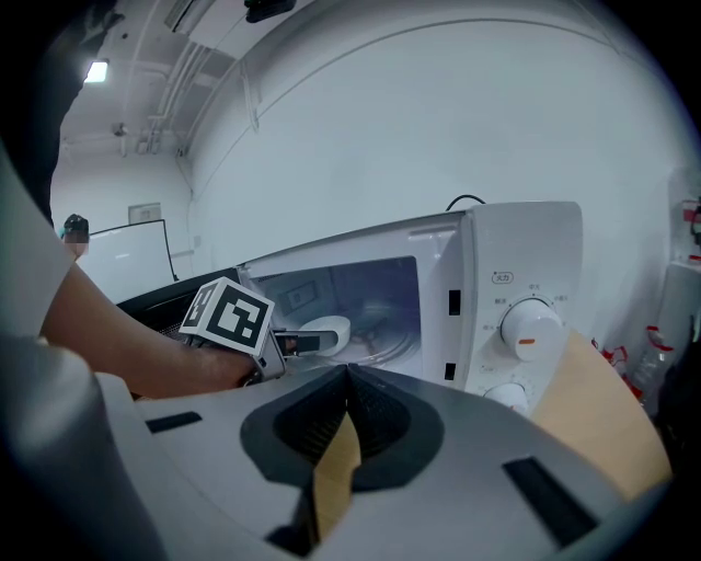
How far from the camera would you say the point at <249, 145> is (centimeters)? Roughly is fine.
Around 88cm.
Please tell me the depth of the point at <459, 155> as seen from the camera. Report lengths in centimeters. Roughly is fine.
Depth: 44cm.
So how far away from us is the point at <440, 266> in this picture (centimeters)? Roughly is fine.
12cm, roughly.
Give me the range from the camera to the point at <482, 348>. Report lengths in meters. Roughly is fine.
Around 0.10m.
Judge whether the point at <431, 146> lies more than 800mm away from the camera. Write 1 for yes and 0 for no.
0
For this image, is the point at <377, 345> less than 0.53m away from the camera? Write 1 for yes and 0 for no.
1
